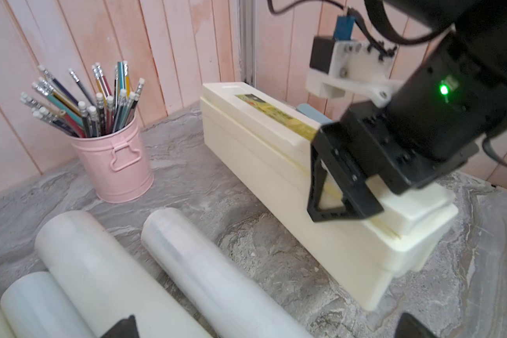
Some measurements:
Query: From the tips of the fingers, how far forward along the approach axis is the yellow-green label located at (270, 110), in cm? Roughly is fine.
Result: about 27 cm
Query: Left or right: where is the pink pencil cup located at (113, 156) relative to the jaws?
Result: left
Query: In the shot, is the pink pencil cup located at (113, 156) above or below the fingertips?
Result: above
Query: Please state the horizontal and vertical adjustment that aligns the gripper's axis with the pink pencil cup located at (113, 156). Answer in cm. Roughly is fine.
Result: left: 21 cm, down: 5 cm
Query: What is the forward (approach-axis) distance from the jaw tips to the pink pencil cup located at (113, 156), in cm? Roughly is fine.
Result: about 27 cm
